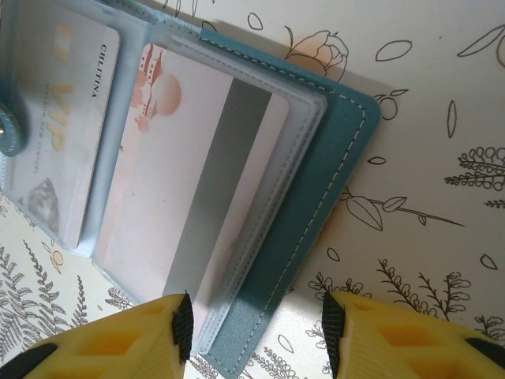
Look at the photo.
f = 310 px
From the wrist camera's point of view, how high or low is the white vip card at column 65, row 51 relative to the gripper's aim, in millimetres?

70 mm up

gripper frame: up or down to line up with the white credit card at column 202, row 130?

up

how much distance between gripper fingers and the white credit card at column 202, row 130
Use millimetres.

55 mm

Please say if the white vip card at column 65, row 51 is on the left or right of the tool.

left

